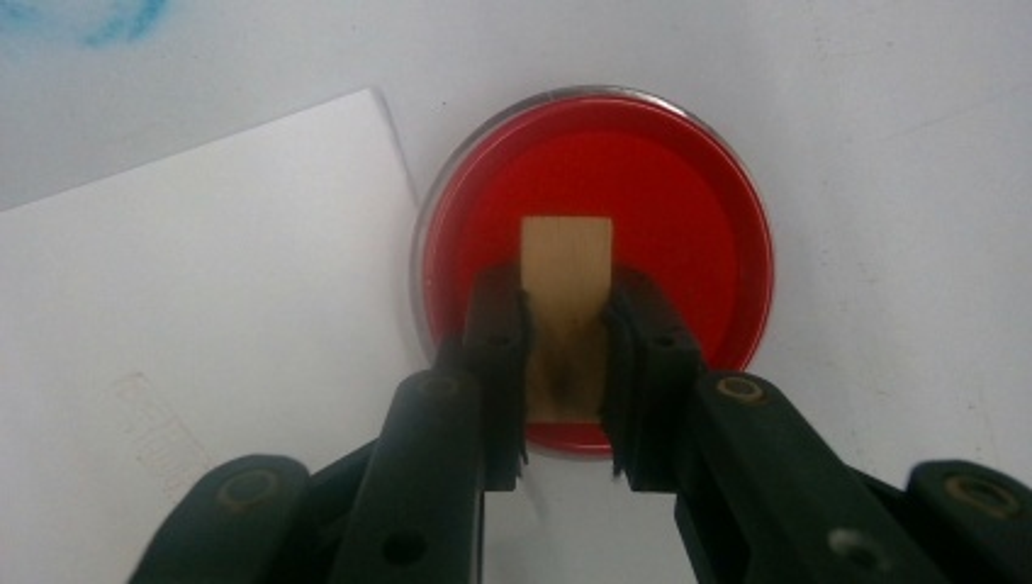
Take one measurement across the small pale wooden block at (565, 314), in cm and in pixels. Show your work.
Actual size ≈ 3.5 cm
Endpoints: (565, 217), (565, 419)
Size in the image = 419 - 217 = 202 px
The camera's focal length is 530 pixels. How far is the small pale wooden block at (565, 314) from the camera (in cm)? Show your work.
Depth = focal length · actual size / size in the image = 530 · 3.5 / 202 = 9.2 cm
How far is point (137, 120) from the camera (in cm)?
11.3
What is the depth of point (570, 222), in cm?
9.1
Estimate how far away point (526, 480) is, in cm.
12.8
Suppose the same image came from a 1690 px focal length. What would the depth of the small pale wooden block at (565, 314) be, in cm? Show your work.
Depth = focal length · actual size / size in the image = 1690 · 3.5 / 202 = 29.3 cm
